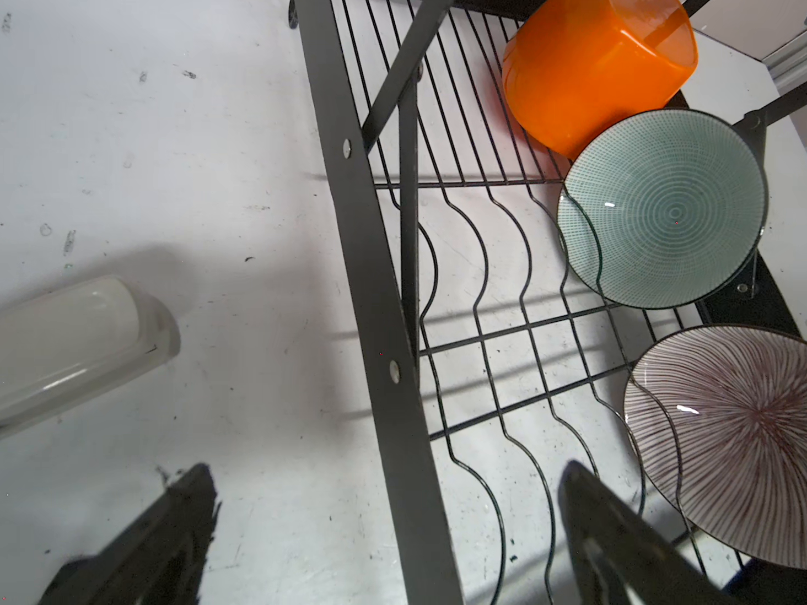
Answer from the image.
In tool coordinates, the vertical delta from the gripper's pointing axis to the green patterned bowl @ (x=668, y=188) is 0.024 m up.
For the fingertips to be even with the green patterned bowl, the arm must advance 0.166 m.
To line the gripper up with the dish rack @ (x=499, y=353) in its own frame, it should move 0.072 m right and 0.059 m down.
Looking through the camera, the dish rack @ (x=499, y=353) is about 0.228 m away.
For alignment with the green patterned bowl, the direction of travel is right.
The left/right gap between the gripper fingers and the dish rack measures 0.072 m right.
